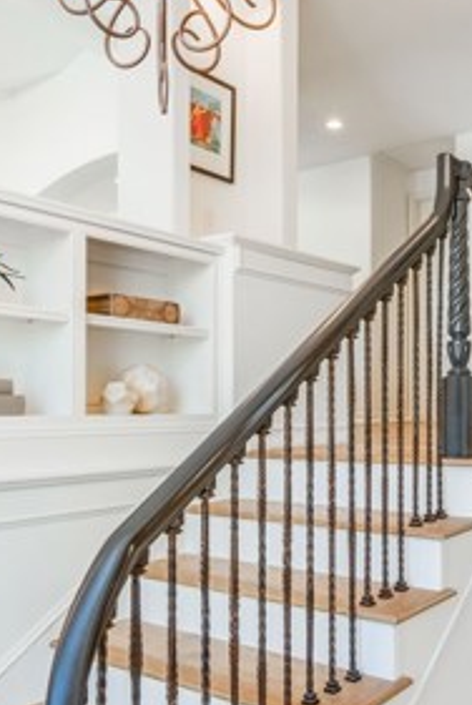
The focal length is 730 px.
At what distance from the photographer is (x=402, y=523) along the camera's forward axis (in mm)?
2133

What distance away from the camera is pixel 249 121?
12.7 ft

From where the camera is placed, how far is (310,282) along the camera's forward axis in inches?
144

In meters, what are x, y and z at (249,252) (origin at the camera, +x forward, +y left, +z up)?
(3.30, -0.08, 0.42)

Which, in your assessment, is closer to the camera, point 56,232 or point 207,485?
point 207,485

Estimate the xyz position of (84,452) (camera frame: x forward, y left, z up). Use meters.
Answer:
(2.62, 0.52, -0.36)

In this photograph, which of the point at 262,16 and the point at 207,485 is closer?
the point at 207,485

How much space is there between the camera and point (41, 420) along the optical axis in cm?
250

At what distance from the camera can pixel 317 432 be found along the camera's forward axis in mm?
3955

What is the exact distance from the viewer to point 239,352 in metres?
3.23

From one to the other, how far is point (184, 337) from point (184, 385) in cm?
21

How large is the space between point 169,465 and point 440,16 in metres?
3.39

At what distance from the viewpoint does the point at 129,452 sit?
277cm

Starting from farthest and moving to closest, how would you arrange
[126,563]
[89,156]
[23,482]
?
1. [89,156]
2. [23,482]
3. [126,563]

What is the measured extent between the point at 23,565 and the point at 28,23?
3.85m

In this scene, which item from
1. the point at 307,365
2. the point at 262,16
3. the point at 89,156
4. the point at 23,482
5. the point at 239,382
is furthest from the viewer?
the point at 89,156

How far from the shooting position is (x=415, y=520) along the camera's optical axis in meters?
2.20

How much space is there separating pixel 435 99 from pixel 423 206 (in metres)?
1.78

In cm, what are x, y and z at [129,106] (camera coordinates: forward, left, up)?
(356, 45, 108)

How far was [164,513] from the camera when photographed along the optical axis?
1.38m

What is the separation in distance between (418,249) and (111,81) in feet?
12.3

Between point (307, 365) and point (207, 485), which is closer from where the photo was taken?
point (207, 485)

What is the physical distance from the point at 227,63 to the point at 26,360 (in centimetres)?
197
